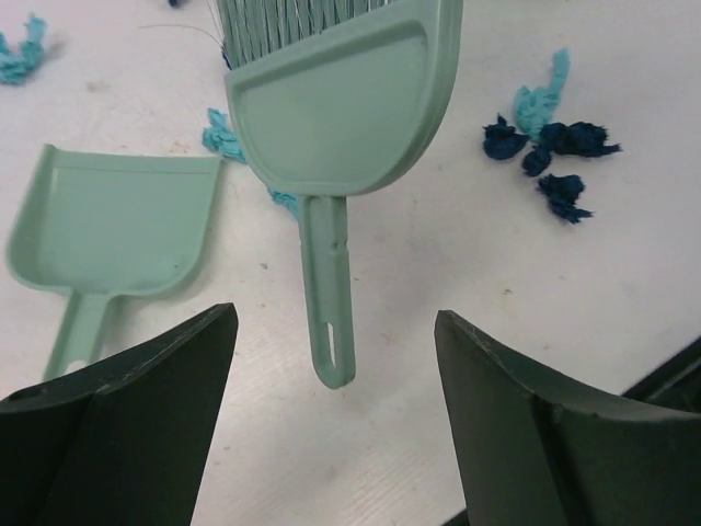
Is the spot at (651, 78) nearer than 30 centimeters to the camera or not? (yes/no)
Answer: No.
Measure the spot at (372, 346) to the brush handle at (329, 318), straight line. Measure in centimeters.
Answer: Just about 14.9 centimeters.
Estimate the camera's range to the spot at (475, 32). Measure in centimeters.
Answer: Approximately 40.2 centimeters.
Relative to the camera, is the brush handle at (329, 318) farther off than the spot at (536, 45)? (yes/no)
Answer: No.
